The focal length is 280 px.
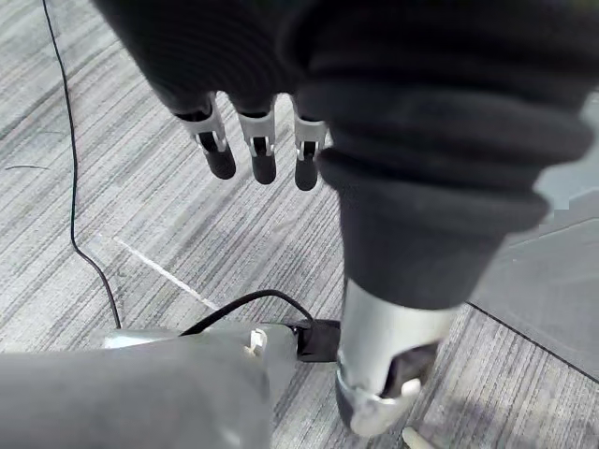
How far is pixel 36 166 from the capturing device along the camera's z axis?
0.524m

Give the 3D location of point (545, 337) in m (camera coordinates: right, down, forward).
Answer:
(0.409, 0.177, 0.487)

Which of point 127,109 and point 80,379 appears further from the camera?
point 127,109

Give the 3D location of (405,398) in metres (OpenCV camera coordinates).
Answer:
(0.026, 0.043, 0.075)

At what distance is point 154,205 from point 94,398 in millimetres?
503

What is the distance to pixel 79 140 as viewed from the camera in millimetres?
547

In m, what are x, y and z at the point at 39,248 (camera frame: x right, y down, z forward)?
(-0.456, 0.024, 0.485)

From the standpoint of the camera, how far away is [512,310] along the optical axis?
1.544 feet

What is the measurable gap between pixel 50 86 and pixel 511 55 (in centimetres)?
81.0

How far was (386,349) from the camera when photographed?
66 mm

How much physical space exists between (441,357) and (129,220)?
602mm

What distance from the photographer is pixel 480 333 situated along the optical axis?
50.7cm

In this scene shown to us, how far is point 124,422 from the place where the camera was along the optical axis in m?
0.088

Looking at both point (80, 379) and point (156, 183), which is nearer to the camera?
point (80, 379)

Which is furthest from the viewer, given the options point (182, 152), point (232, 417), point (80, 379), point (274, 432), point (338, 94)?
point (182, 152)

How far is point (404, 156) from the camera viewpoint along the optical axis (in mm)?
46

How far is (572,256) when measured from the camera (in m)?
0.293

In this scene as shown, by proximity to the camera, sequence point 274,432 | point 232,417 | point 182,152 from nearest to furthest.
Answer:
point 232,417
point 274,432
point 182,152

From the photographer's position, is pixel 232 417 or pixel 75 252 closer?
pixel 232 417

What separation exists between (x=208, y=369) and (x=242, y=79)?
0.403 feet

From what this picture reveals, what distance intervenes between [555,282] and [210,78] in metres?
0.442

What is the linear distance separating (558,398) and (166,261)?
0.720 m

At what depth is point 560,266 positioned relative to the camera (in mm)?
315
